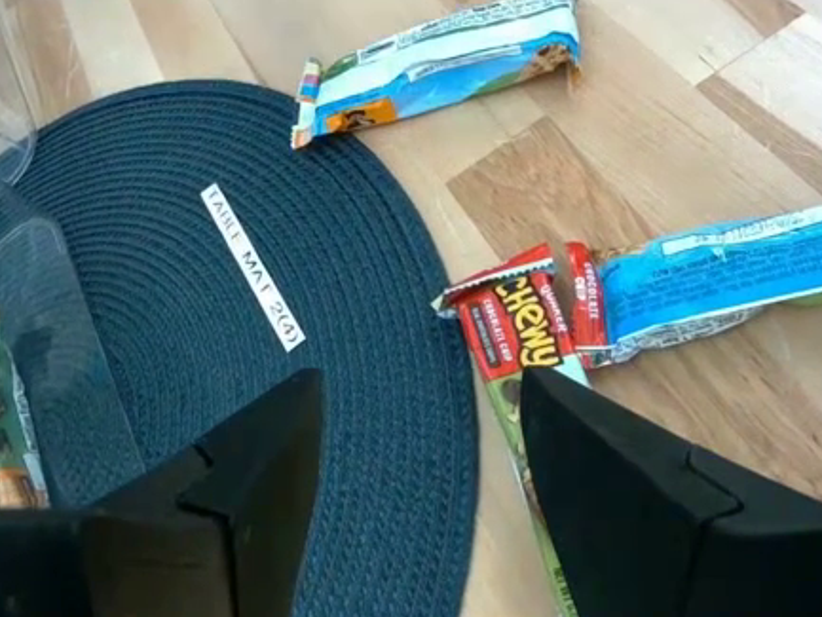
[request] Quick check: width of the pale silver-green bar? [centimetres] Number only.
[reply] 3.5
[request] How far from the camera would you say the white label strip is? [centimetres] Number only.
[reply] 26.3
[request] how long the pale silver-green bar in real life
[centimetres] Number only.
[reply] 11.5
